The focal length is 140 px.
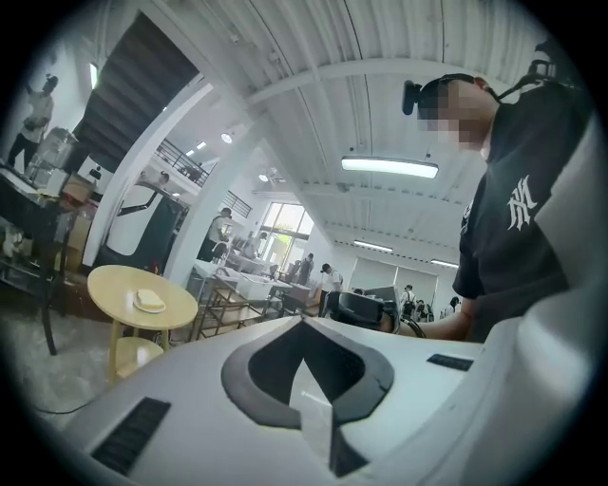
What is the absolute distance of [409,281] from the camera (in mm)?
4213

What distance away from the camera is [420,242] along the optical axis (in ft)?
10.96

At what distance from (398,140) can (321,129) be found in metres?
0.97

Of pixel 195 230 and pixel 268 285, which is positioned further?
pixel 268 285

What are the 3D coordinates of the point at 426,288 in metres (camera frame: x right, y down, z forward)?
(4.260, 1.557, 4.005)

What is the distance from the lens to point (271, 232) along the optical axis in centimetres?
491.2

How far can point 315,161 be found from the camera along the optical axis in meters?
2.19

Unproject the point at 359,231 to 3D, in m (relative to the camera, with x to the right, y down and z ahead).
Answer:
(1.649, -0.371, 4.084)

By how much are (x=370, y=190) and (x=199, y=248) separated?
105.01 inches

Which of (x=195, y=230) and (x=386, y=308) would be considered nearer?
(x=386, y=308)

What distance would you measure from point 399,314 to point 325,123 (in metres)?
2.07

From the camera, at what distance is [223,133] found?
4460 mm

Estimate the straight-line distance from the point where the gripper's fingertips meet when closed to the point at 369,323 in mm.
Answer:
146

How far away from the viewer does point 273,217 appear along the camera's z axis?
504.9 cm

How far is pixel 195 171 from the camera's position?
17.428 ft

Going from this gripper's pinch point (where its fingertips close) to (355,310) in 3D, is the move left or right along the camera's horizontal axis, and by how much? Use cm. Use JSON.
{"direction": "right", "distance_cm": 6.7}

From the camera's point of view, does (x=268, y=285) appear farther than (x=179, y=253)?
Yes

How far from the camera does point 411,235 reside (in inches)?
127.65

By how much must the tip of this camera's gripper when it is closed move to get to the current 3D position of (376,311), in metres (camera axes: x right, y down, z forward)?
(0.107, 0.055, 0.091)

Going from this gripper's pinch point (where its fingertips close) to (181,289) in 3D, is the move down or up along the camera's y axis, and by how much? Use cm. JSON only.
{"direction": "down", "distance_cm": 24.2}

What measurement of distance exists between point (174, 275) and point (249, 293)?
2.523 ft

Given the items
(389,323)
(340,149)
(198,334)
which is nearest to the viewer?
(389,323)

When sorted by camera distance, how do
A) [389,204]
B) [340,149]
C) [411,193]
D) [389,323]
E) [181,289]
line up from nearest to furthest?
[389,323] → [181,289] → [340,149] → [411,193] → [389,204]

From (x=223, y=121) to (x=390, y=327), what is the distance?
22.184 feet

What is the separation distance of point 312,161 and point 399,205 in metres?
1.82

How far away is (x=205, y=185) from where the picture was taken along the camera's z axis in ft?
4.28

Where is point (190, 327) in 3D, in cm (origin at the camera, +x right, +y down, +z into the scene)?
(-118.6, 88.5, 114.1)
